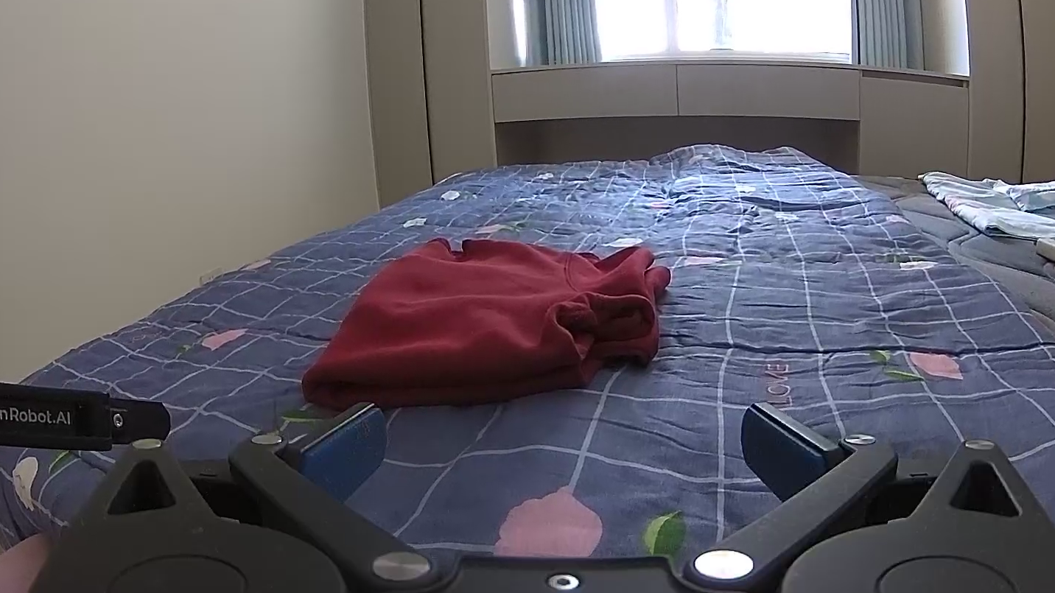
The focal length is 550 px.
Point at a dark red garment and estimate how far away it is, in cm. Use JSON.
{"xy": [493, 320], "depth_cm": 35.4}
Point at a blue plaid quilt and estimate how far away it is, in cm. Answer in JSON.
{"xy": [808, 300], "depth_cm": 44.5}
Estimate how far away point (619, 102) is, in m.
1.897
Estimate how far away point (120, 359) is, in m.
0.396
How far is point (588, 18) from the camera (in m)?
2.192
